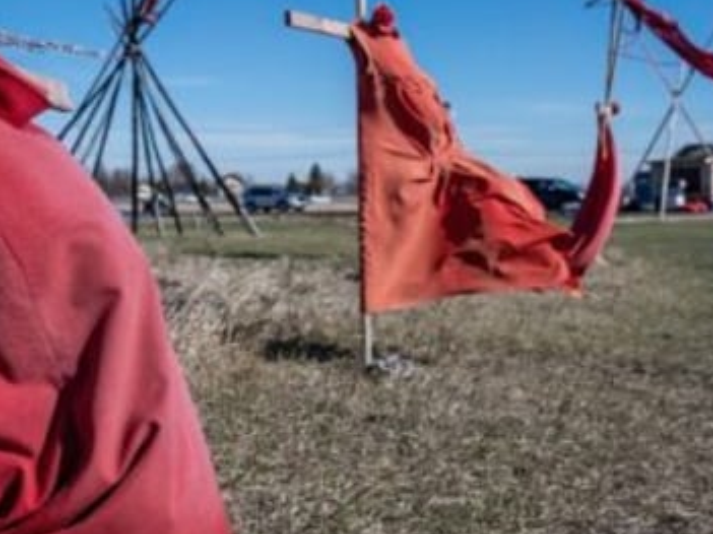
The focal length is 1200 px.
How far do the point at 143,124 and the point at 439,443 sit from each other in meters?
8.79

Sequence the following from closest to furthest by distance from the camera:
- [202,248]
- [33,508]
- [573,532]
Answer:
1. [33,508]
2. [573,532]
3. [202,248]

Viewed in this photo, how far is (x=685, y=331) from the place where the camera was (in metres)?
11.6

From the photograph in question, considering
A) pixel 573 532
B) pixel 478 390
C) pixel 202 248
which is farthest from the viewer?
pixel 202 248

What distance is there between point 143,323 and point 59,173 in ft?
1.59

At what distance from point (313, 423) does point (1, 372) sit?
3.87 metres

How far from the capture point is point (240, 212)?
17920 millimetres

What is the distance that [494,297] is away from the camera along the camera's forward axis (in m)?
12.8

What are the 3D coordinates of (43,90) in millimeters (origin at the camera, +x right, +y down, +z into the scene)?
(-879, -498, 3286)

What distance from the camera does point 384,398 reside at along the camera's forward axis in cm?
759

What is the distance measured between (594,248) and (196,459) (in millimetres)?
5373

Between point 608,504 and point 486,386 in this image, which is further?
point 486,386

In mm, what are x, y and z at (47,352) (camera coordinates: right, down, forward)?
(-812, 226, 3094)

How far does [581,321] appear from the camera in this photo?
462 inches

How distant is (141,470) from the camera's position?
10.1 feet

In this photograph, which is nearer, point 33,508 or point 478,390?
point 33,508

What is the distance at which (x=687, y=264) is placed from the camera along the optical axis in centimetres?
2061

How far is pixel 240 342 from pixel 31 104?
581 cm

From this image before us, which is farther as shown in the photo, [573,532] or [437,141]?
[437,141]

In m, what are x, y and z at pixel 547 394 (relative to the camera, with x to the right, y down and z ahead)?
(1.21, 0.82, 7.98)

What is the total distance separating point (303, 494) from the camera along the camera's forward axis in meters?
5.33

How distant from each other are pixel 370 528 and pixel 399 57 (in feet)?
13.1

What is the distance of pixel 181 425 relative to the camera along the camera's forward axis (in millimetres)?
3250
